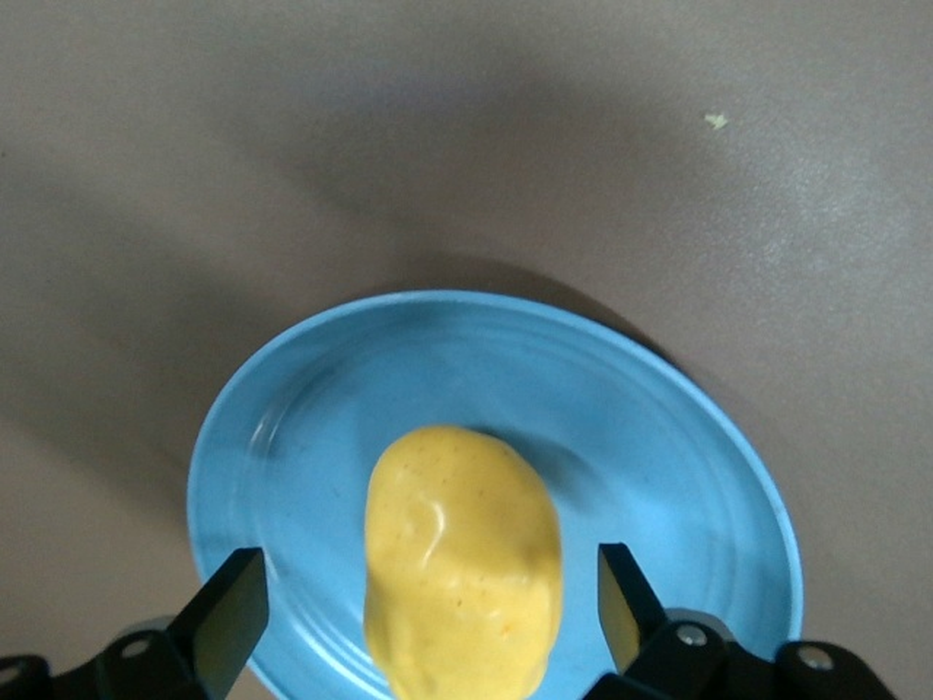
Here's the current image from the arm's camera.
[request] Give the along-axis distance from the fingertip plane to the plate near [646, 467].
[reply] Roughly 1.3 centimeters.
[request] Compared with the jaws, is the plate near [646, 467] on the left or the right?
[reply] Right.
